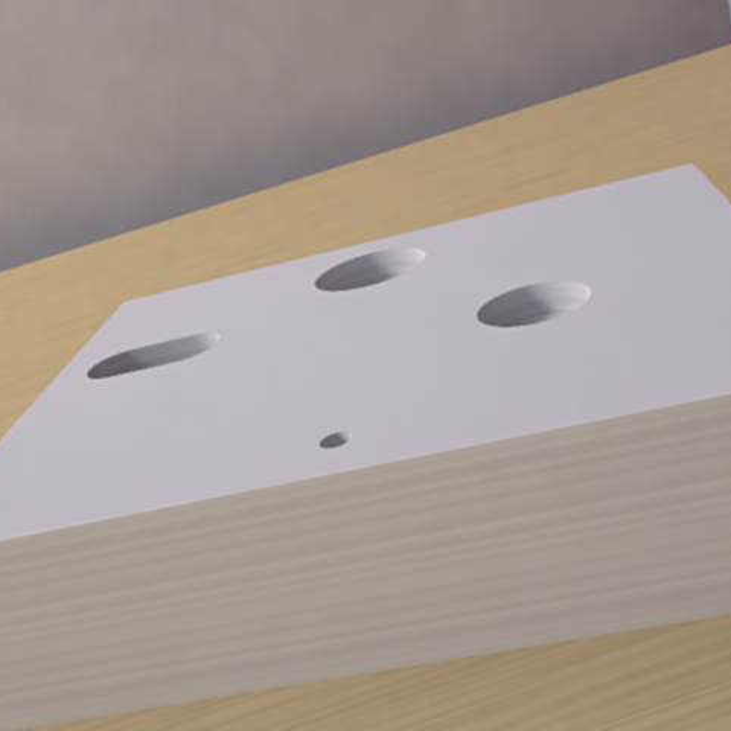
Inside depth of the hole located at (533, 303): 0.8 cm
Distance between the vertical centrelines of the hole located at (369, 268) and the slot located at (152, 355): 6.3 cm
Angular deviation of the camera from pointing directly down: 69°
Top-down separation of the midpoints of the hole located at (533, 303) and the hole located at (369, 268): 7.0 cm
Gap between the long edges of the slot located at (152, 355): 1.8 cm
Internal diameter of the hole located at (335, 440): 0.6 cm
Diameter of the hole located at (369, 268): 3.1 cm
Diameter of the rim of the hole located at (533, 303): 2.5 cm
